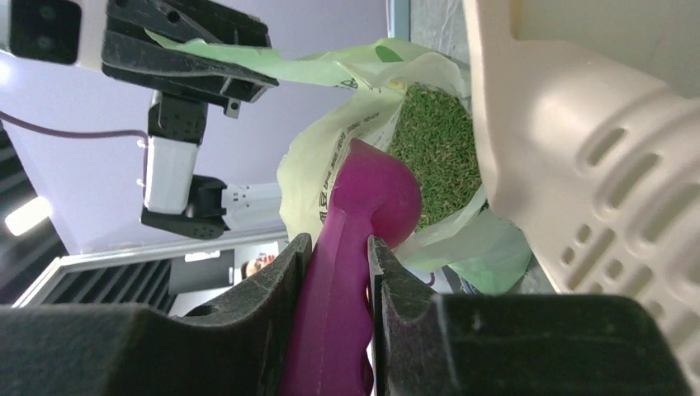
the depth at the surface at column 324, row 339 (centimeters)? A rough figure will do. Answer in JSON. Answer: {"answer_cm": 9}
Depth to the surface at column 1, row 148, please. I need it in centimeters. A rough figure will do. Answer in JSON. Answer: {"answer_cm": 219}
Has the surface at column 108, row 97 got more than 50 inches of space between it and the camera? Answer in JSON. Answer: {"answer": false}
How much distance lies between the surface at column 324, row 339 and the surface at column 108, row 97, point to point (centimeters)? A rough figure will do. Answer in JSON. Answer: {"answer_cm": 91}
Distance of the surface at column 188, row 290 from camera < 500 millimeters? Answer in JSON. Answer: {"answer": false}
